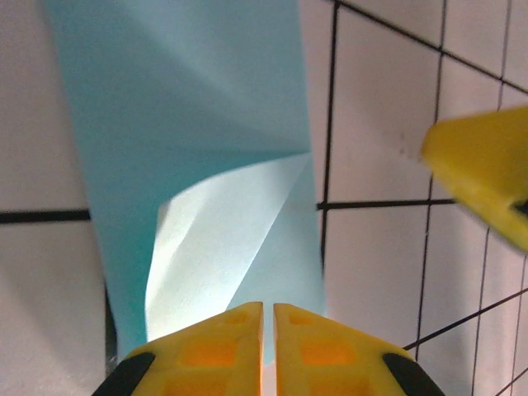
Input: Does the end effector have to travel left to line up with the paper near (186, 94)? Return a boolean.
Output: true
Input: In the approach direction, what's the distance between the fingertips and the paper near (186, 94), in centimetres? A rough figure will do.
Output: 5 centimetres
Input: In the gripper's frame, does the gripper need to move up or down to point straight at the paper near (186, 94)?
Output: up
